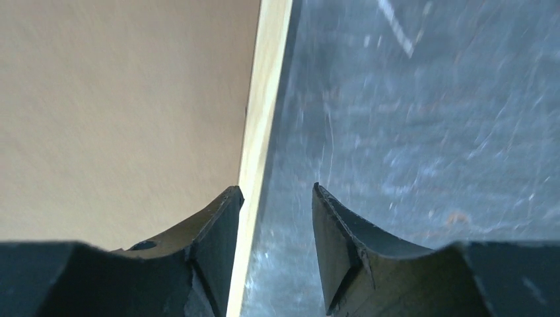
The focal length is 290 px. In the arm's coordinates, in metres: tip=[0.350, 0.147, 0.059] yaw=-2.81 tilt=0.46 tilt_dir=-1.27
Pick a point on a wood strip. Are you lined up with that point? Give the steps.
Wood strip: pixel (265, 43)
Where the gripper would land: (275, 153)
Offset right in the picture ≈ -0.005 m
Offset up in the picture ≈ 0.071 m
Picture right, in the arm's axes = (cos(yaw), sin(yaw)) = (cos(-2.81), sin(-2.81)) = (-0.946, -0.326)
Picture up, in the arm's axes = (-sin(yaw), cos(yaw)) = (0.326, -0.946)
Move = offset right × picture right + offset up × picture up = -0.005 × (-0.946, -0.326) + 0.071 × (0.326, -0.946) = (0.028, -0.066) m
Target = tip + move = (0.350, 0.147) + (0.028, -0.066) = (0.378, 0.081) m
Length of the move = √(0.028² + (-0.066)²) = 0.072 m
Lined up (within 0.02 m)? 0.072 ≥ 0.02, so no
